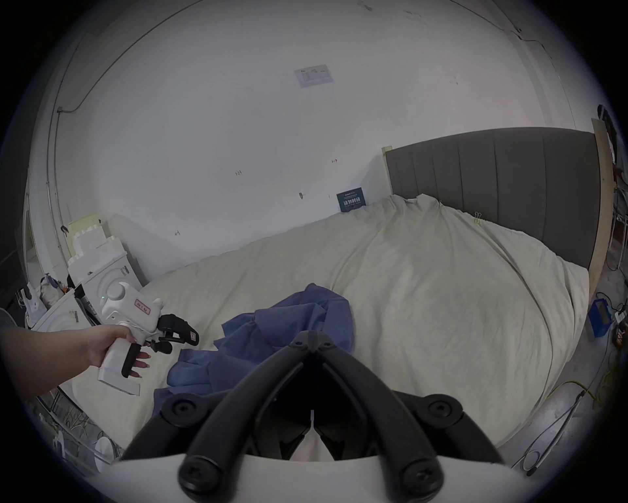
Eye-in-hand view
Looking through the camera, point x=177, y=283 is about 0.851 m away.
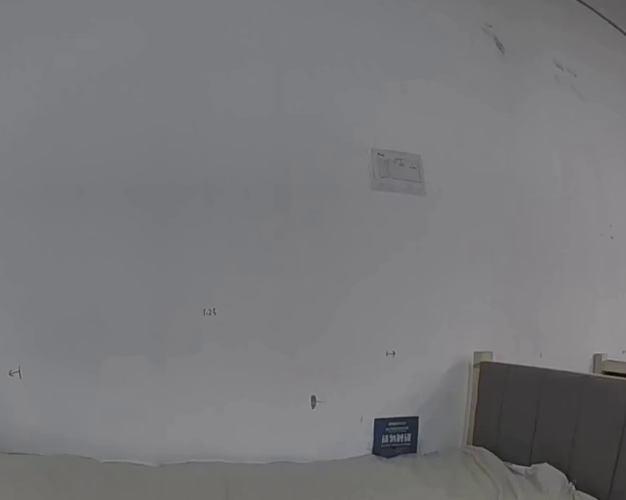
Looking through the camera, point x=289, y=340 is about 1.269 m away.
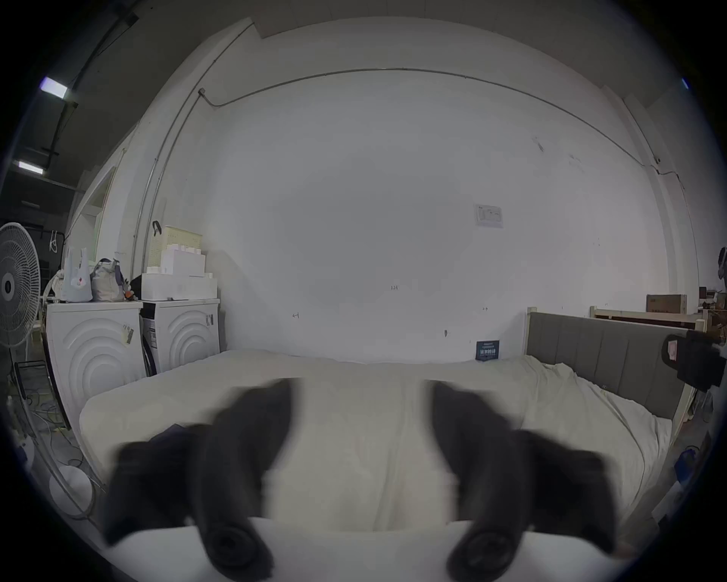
Looking through the camera, point x=380, y=414 is about 0.636 m away.
